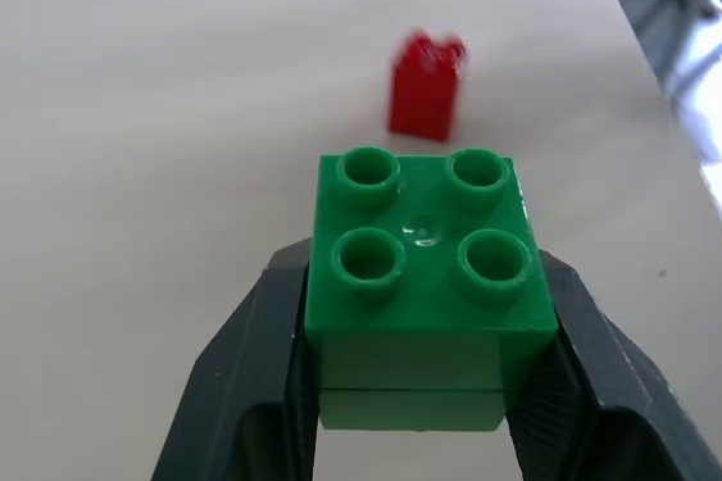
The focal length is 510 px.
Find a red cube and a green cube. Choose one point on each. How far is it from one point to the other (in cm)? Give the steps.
Red cube: pixel (427, 66), depth ≈ 23.4 cm
Green cube: pixel (430, 300), depth ≈ 6.8 cm
Offset in the image plane ≈ 8.5 cm
Depth offset = 23.4 - 6.8 = 16.6 cm
Total distance = sqrt(offset in the image plane^2 + depth offset^2) = sqrt(8.5^2 + 16.6^2) = 18.6 cm
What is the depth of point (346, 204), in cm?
7.9
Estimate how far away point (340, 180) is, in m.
0.077
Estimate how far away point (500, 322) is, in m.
0.066
